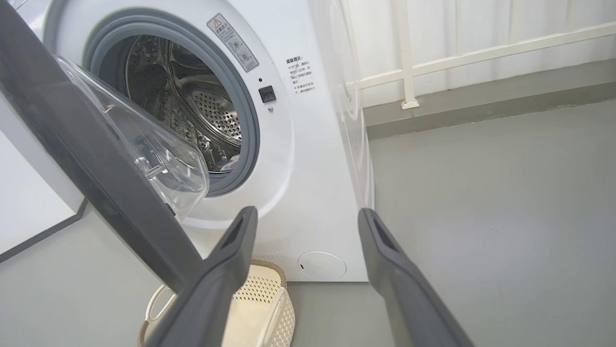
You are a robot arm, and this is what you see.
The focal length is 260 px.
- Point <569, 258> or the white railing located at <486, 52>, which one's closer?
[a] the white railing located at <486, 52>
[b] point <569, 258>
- b
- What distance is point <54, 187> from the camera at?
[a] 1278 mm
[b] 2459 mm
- a
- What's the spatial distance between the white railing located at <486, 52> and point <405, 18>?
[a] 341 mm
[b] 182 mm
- a
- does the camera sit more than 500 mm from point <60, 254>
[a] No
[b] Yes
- b
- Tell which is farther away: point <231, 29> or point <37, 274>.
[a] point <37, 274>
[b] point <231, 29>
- a
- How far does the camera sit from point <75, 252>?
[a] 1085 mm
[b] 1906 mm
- a
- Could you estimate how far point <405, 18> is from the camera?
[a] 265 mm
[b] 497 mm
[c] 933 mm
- c
